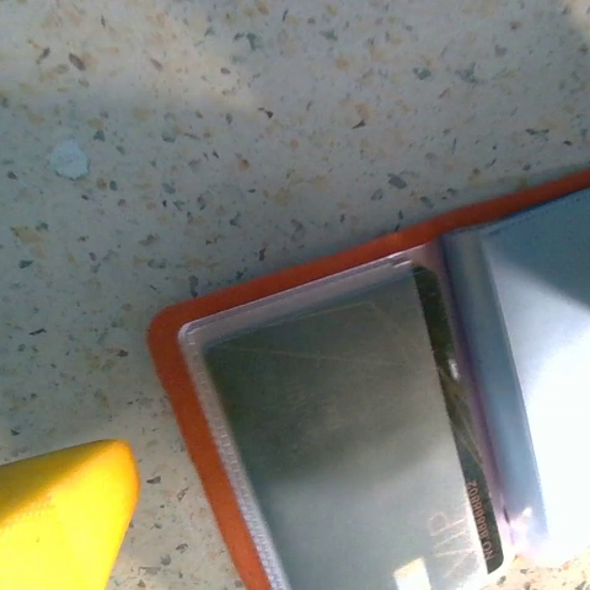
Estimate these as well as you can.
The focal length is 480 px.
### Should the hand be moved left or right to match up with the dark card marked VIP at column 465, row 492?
I'd say right.

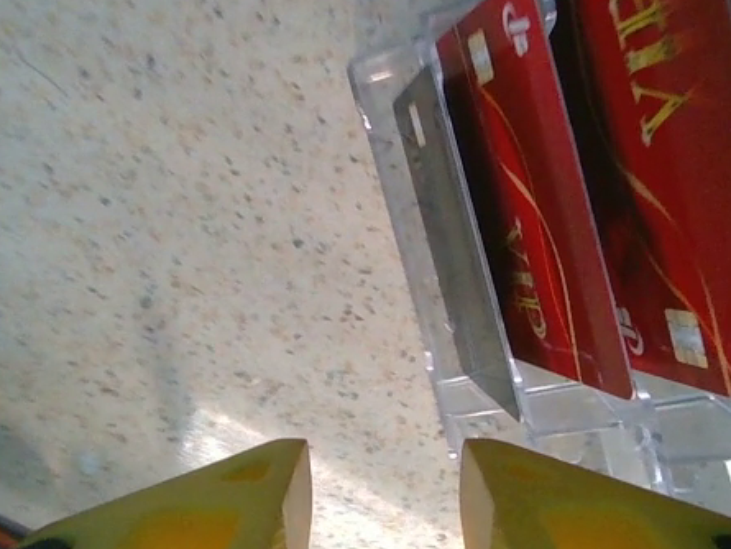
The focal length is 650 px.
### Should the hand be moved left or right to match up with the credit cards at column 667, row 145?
I'd say right.

